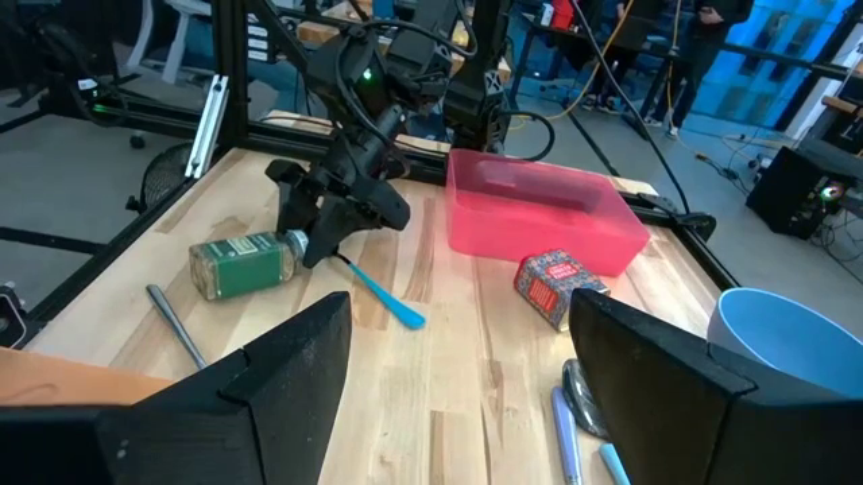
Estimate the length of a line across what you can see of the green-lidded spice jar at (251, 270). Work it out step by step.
Actual size ≈ 5.2 cm
Edges: (245, 235), (255, 290)
Apparent size = √((255 - 245)² + (290 - 235)²) = 56 px
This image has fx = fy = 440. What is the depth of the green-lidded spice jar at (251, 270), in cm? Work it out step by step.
Distance from the camera = focal length · actual size / apparent size = 440 · 5.2 / 56 = 40.9 cm
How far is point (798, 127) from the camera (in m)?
4.452
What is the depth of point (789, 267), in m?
2.553
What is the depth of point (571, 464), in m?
0.335
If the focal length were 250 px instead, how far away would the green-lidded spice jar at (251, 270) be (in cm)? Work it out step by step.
Distance from the camera = focal length · actual size / apparent size = 250 · 5.2 / 56 = 23.2 cm
